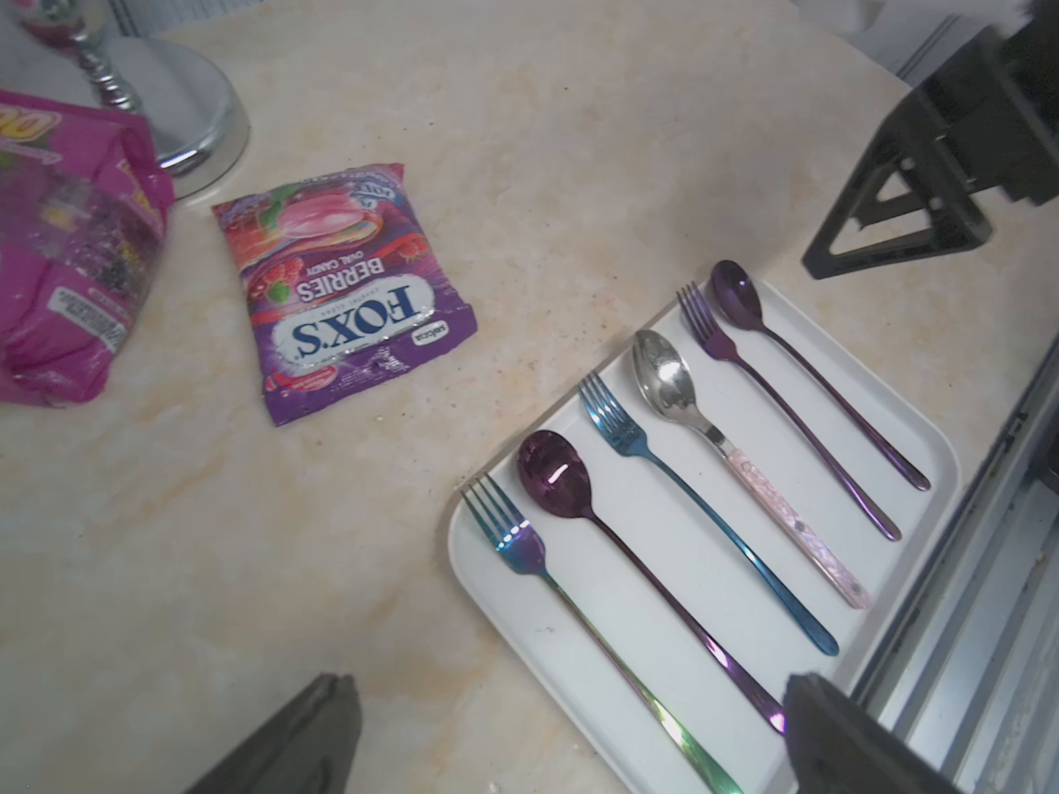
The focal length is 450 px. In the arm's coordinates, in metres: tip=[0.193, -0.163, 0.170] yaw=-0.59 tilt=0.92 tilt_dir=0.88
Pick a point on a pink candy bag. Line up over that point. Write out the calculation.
Pink candy bag: at (32, 192)
Where the gripper would land: (510, 662)
Gap right in the image ~ -0.248 m
Gap up in the image ~ 0.198 m
Image right, in the arm's axes = (cos(yaw), sin(yaw)) = (cos(-0.59), sin(-0.59)) = (0.831, -0.556)
Image up, in the arm's axes = (-sin(yaw), cos(yaw)) = (0.556, 0.831)
Move = gap right * image right + gap up * image up = -0.248 * (0.831, -0.556) + 0.198 * (0.556, 0.831) = (-0.096, 0.302) m
New position = tip + move = (0.193, -0.163) + (-0.096, 0.302) = (0.097, 0.139) m
Length of the move = sqrt((-0.096)**2 + 0.302**2) = 0.317 m
Lined up already (within 0.02 m)? 0.317 >= 0.02, so no
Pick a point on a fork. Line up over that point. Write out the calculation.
Fork: at (712, 339)
Where the gripper would land: (510, 662)
Gap right in the image ~ 0.138 m
Gap up in the image ~ 0.195 m
Image right, in the arm's axes = (cos(yaw), sin(yaw)) = (cos(-0.59), sin(-0.59)) = (0.831, -0.556)
Image up, in the arm's axes = (-sin(yaw), cos(yaw)) = (0.556, 0.831)
Move = gap right * image right + gap up * image up = 0.138 * (0.831, -0.556) + 0.195 * (0.556, 0.831) = (0.223, 0.085) m
New position = tip + move = (0.193, -0.163) + (0.223, 0.085) = (0.416, -0.078) m
Length of the move = sqrt(0.223**2 + 0.085**2) = 0.239 m
Lined up already (within 0.02 m)? 0.239 >= 0.02, so no
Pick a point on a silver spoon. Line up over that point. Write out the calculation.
Silver spoon: at (663, 376)
Where the gripper would land: (510, 662)
Gap right in the image ~ 0.092 m
Gap up in the image ~ 0.156 m
Image right, in the arm's axes = (cos(yaw), sin(yaw)) = (cos(-0.59), sin(-0.59)) = (0.831, -0.556)
Image up, in the arm's axes = (-sin(yaw), cos(yaw)) = (0.556, 0.831)
Move = gap right * image right + gap up * image up = 0.092 * (0.831, -0.556) + 0.156 * (0.556, 0.831) = (0.163, 0.078) m
New position = tip + move = (0.193, -0.163) + (0.163, 0.078) = (0.356, -0.085) m
Length of the move = sqrt(0.163**2 + 0.078**2) = 0.181 m
Lined up already (within 0.02 m)? 0.181 >= 0.02, so no
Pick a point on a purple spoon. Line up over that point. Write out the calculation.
Purple spoon: at (555, 474)
Where the gripper would land: (510, 662)
Gap right in the image ~ 0.021 m
Gap up in the image ~ 0.089 m
Image right, in the arm's axes = (cos(yaw), sin(yaw)) = (cos(-0.59), sin(-0.59)) = (0.831, -0.556)
Image up, in the arm's axes = (-sin(yaw), cos(yaw)) = (0.556, 0.831)
Move = gap right * image right + gap up * image up = 0.021 * (0.831, -0.556) + 0.089 * (0.556, 0.831) = (0.067, 0.062) m
New position = tip + move = (0.193, -0.163) + (0.067, 0.062) = (0.260, -0.101) m
Length of the move = sqrt(0.067**2 + 0.062**2) = 0.091 m
Lined up already (within 0.02 m)? 0.091 >= 0.02, so no
